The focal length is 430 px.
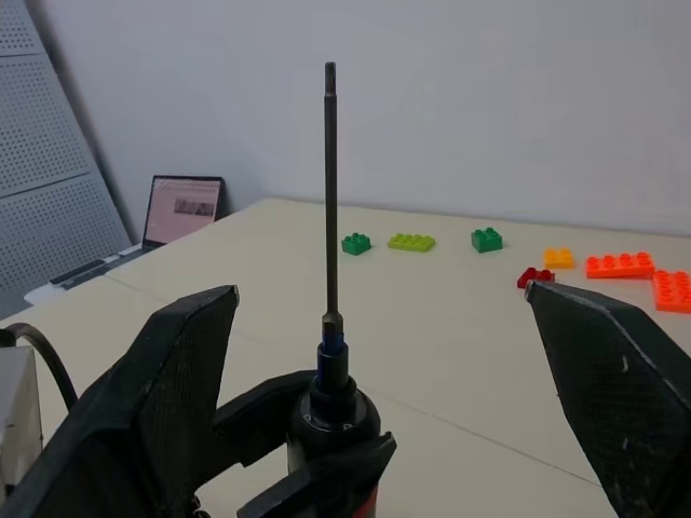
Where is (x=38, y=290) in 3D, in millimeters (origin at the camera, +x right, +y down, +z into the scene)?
(-801, 83, 1116)

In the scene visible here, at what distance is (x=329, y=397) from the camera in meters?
0.151

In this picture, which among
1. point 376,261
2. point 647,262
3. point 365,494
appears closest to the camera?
point 365,494

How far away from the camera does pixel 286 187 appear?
35.66 inches

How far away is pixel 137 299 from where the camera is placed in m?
0.632

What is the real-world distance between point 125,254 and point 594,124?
3.894 feet

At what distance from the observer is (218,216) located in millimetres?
1044

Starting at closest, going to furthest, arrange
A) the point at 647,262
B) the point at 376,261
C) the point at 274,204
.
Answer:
1. the point at 647,262
2. the point at 376,261
3. the point at 274,204

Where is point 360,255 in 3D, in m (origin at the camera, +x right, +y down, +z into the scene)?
(0.029, -0.006, 0.629)

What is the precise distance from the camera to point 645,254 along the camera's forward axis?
464mm

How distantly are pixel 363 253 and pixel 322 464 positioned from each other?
0.503 metres

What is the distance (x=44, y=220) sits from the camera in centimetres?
131.6

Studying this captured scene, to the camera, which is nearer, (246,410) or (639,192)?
(246,410)

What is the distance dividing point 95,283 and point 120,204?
848 millimetres

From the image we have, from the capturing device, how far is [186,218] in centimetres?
110.0

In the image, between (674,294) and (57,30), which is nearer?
(674,294)

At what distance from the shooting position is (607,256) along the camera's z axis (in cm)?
48.3

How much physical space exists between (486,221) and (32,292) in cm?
113.4

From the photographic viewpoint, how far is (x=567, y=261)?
50.0cm

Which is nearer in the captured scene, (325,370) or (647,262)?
(325,370)

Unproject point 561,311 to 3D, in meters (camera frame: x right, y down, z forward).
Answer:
(0.046, 0.011, 0.088)

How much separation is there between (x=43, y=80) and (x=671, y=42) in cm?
149.9
